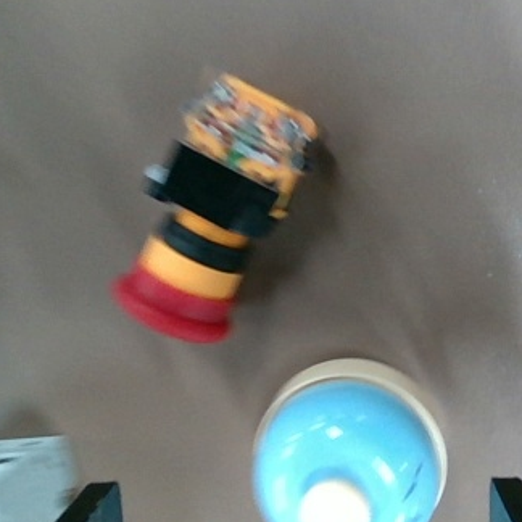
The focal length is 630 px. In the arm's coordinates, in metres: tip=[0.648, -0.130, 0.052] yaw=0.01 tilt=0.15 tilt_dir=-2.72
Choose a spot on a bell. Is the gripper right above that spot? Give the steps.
Bell: pixel (350, 466)
Going straight down, the gripper lands at: (317, 458)
Error right in the picture ≈ 0.009 m
Error up in the picture ≈ -0.001 m
Picture right, in the arm's axes = (cos(yaw), sin(yaw)) = (cos(0.01), sin(0.01)) = (1.000, 0.010)
Picture up, in the arm's axes = (-sin(yaw), cos(yaw)) = (-0.010, 1.000)
Move = error right × picture right + error up × picture up = 0.009 × (1.000, 0.010) + (-0.001) × (-0.010, 1.000) = (0.009, -0.001) m
Goal = tip + move = (0.648, -0.130) + (0.009, -0.001) = (0.657, -0.131) m
Length of the move = √(0.009² + (-0.001)²) = 0.009 m
Lined up (within 0.02 m)? 0.009 < 0.02, so yes
